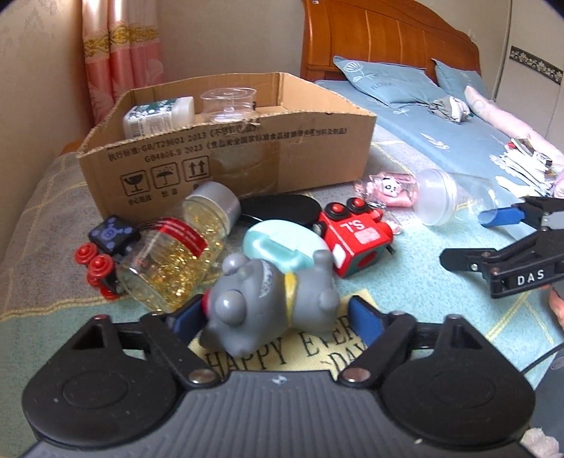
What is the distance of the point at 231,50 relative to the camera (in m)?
1.051

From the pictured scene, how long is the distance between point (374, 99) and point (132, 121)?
1.040 metres

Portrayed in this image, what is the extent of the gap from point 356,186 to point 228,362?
0.679ft

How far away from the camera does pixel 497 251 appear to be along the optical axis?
0.137 m

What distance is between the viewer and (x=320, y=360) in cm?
13.6

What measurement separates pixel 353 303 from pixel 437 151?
2.359 feet

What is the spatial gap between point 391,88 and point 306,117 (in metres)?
1.080

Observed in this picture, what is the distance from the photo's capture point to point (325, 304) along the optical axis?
119mm

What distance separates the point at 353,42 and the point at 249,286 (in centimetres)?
146.3

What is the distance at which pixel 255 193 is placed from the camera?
0.223 m

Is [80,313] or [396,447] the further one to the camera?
[80,313]

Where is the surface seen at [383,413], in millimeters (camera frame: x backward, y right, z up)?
(-46, 23, -39)

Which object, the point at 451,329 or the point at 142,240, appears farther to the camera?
the point at 142,240

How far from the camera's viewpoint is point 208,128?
0.548 ft

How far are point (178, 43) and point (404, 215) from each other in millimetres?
1277

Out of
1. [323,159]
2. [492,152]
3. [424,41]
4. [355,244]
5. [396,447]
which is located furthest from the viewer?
[424,41]

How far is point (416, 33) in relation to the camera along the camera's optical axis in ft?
3.689

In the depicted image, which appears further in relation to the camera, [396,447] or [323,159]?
[323,159]

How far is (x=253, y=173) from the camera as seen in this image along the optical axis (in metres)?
0.208

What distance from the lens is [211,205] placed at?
0.169 metres

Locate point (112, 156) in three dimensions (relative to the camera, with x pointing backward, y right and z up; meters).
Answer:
(-0.149, -0.115, 0.056)

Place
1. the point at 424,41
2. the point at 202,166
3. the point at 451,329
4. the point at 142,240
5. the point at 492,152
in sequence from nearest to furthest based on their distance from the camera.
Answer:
the point at 451,329 < the point at 142,240 < the point at 202,166 < the point at 492,152 < the point at 424,41

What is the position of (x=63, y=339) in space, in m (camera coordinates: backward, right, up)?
(-0.124, -0.148, -0.070)
